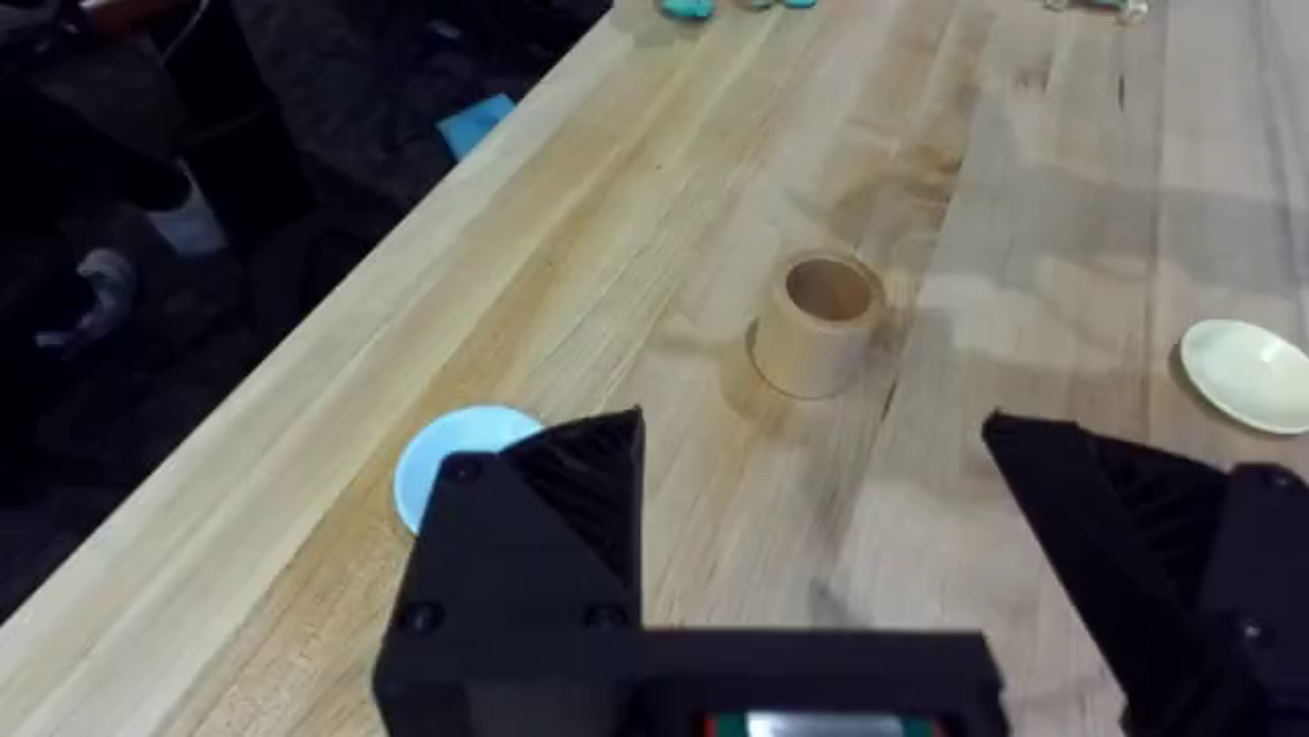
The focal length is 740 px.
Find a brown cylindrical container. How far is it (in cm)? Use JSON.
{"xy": [815, 359], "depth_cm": 38.2}
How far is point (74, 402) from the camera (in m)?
1.364
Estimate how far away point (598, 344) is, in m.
0.425
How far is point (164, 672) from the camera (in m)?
0.309
